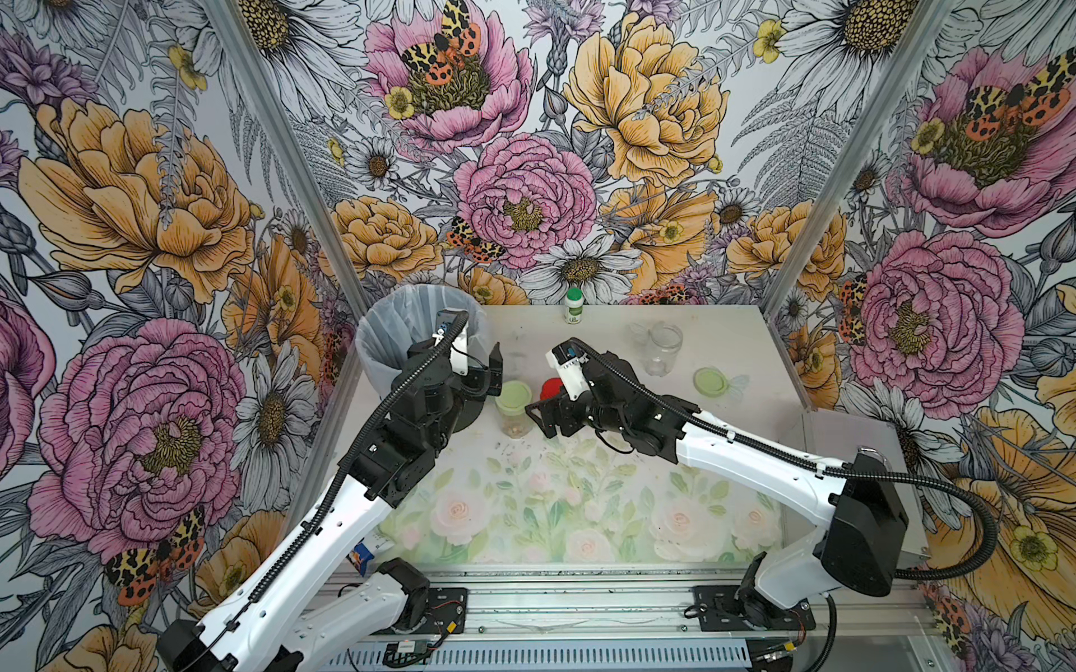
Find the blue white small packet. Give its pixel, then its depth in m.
(359, 555), 0.786 m
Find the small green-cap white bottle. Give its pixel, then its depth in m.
(573, 312), 1.167 m
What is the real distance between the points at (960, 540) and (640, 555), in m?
0.525
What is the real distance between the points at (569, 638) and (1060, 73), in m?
1.092
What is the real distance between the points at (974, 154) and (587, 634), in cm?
101.2
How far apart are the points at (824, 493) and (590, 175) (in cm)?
78.2
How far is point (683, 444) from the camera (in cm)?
53.9
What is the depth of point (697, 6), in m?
0.740
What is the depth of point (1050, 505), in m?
0.575
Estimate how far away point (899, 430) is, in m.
0.818
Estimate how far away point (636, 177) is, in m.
0.974
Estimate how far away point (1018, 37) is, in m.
0.610
